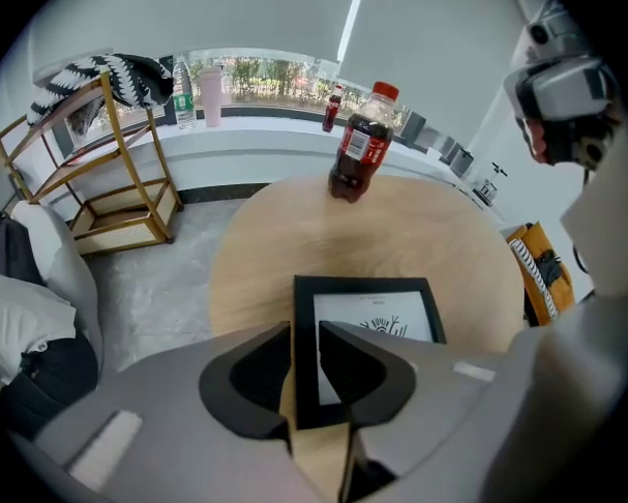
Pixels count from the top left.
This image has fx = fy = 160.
[request] Estimate the distance that separates point (437, 309) and point (338, 115). Report lengths in cm. Roughly is fine. Number only.
[reply] 122
[request] Where in the image can you see a wooden tabletop?
[reply] (415, 235)
[request] Given 30 centimetres, is point (418, 308) nearer the camera than that?
[reply] yep
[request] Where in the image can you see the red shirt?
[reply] red shirt not found
